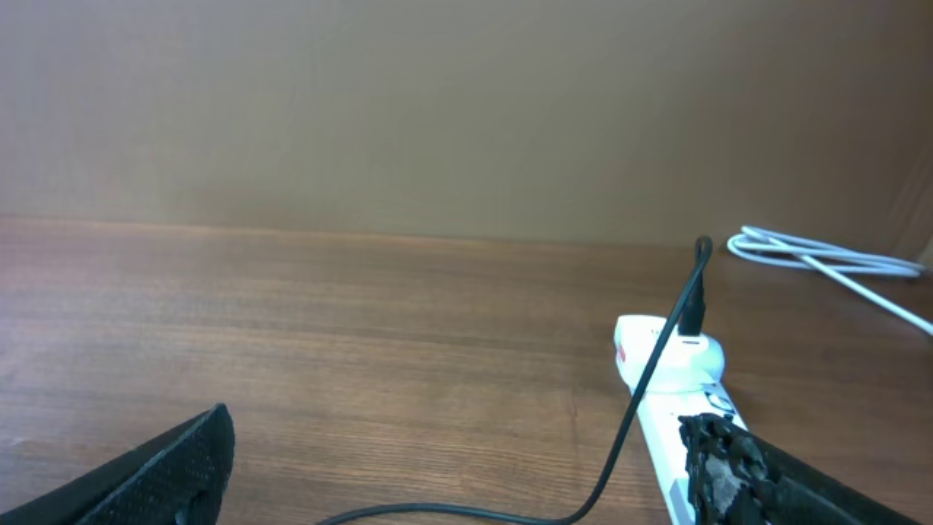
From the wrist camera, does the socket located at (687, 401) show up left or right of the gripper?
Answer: right
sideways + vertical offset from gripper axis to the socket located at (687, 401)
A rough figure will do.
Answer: 15 cm to the right, then 15 cm down
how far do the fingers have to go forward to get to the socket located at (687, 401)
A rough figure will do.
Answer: 18 cm
